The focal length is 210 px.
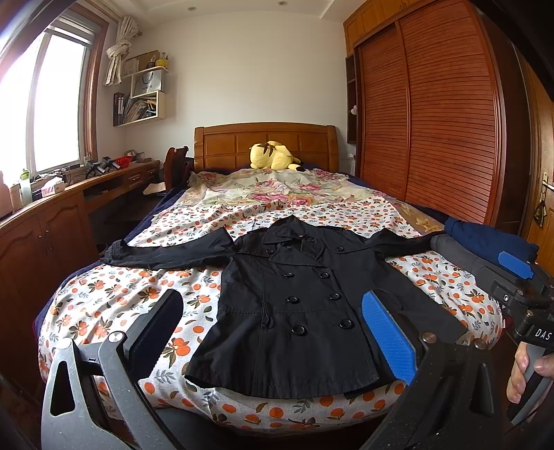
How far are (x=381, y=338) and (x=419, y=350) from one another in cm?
2.4

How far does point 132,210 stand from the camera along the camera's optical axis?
4.214 ft

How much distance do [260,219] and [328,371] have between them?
0.688m

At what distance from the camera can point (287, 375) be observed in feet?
0.831

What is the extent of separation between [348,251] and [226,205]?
678 mm

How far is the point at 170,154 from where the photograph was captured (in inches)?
48.24

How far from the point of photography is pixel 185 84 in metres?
1.677

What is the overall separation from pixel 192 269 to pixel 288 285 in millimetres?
254

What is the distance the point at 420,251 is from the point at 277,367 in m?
0.587

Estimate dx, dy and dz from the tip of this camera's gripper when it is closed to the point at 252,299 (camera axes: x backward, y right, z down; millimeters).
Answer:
(-292, -43, 102)

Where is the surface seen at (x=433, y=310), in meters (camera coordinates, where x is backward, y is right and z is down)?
(-0.326, 0.328, 0.158)

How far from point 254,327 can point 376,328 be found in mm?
296

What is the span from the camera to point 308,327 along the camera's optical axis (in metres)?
0.339

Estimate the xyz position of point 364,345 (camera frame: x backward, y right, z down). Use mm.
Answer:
(-287, 146, 181)

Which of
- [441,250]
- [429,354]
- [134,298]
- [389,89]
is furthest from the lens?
[389,89]

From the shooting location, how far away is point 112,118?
1480 millimetres

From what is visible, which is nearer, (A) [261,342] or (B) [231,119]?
(A) [261,342]

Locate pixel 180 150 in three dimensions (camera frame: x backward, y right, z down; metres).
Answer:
(-1.409, -0.693, -0.619)

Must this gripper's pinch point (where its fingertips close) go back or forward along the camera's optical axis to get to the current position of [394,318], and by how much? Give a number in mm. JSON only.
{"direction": "back", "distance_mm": 54}

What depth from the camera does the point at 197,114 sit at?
71.81 inches

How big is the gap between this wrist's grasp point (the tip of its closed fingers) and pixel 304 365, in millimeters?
215

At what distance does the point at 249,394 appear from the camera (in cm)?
22.0

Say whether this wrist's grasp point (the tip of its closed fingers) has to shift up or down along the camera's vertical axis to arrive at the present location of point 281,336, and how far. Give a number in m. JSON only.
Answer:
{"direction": "down", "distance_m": 0.135}

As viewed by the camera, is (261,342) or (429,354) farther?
(261,342)

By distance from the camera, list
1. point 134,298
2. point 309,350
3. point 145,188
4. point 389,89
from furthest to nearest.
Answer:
point 145,188 > point 389,89 > point 134,298 > point 309,350

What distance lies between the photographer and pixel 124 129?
1717 millimetres
